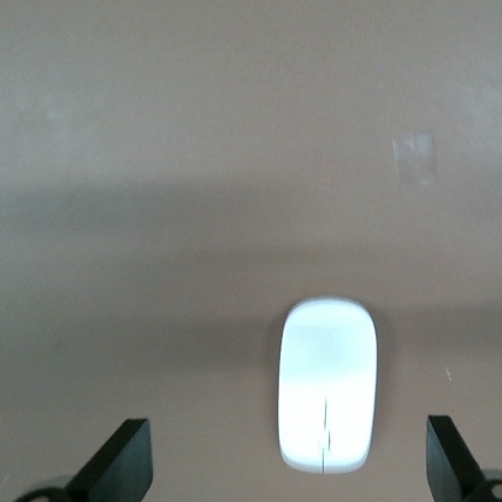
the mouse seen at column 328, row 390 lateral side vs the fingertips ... Right.
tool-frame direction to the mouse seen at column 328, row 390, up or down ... Down.
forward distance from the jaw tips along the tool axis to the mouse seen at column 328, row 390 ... 12 cm.
